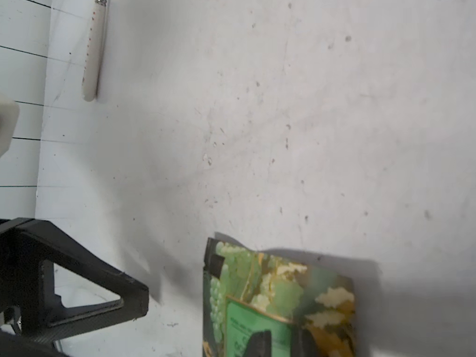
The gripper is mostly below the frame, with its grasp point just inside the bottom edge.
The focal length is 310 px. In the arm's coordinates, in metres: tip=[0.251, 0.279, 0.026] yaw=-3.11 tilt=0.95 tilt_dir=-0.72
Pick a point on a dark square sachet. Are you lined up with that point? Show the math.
Dark square sachet: at (281, 291)
Spot straight below the gripper: (296, 342)
Error right in the picture ≈ -0.007 m
Error up in the picture ≈ 0.013 m
Picture right, in the arm's axes = (cos(yaw), sin(yaw)) = (cos(-3.11), sin(-3.11)) = (-1.000, -0.032)
Picture up, in the arm's axes = (-sin(yaw), cos(yaw)) = (0.032, -1.000)
Move = error right × picture right + error up × picture up = -0.007 × (-1.000, -0.032) + 0.013 × (0.032, -1.000) = (0.007, -0.013) m
New position = tip + move = (0.251, 0.279) + (0.007, -0.013) = (0.258, 0.266) m
Distance to move = √(0.007² + (-0.013)²) = 0.015 m
Lined up (within 0.02 m)? 0.015 < 0.02, so yes
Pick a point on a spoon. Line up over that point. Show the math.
Spoon: at (94, 48)
Spot straight below the gripper: (296, 342)
Error right in the picture ≈ -0.242 m
Error up in the picture ≈ 0.175 m
Picture right, in the arm's axes = (cos(yaw), sin(yaw)) = (cos(-3.11), sin(-3.11)) = (-1.000, -0.032)
Picture up, in the arm's axes = (-sin(yaw), cos(yaw)) = (0.032, -1.000)
Move = error right × picture right + error up × picture up = -0.242 × (-1.000, -0.032) + 0.175 × (0.032, -1.000) = (0.248, -0.167) m
New position = tip + move = (0.251, 0.279) + (0.248, -0.167) = (0.499, 0.112) m
Distance to move = √(0.248² + (-0.167)²) = 0.299 m
Lined up already (within 0.02 m)? 0.299 ≥ 0.02, so no
